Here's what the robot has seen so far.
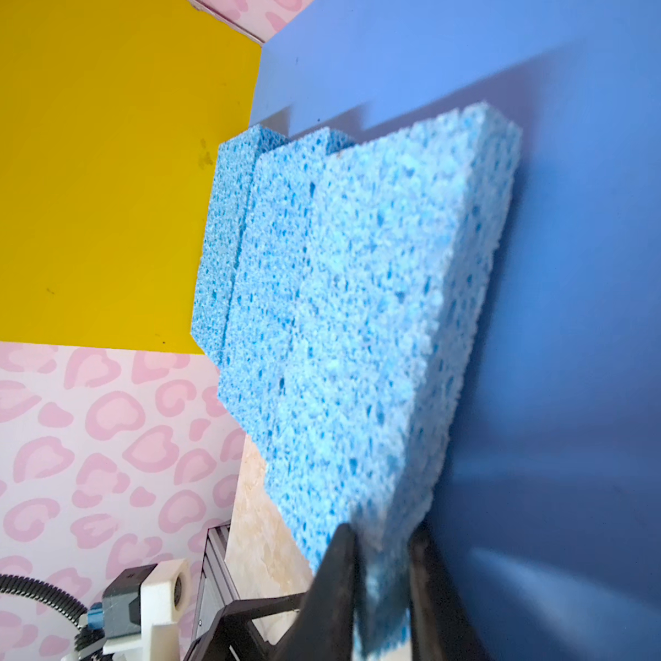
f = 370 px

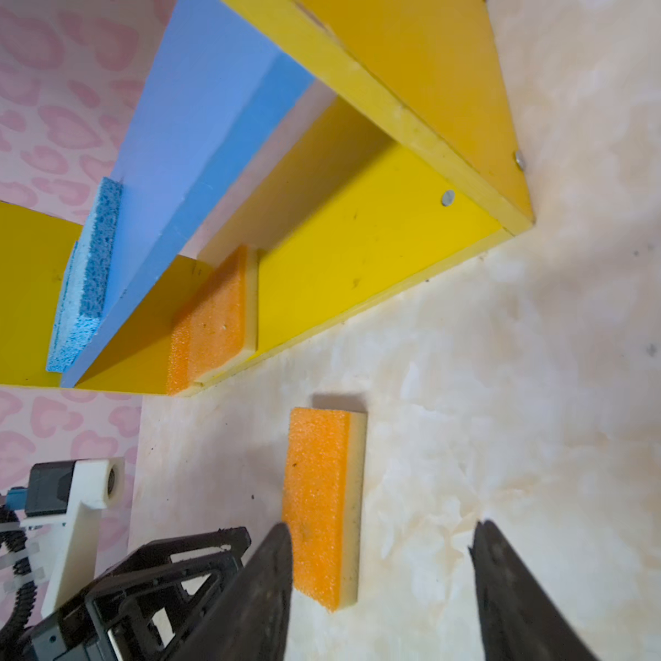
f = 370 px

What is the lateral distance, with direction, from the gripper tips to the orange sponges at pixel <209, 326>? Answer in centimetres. left 19.1
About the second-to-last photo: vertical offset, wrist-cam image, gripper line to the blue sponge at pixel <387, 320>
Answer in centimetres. up 5.1
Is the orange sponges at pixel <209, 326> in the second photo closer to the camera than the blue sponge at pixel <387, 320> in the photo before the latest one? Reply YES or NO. NO
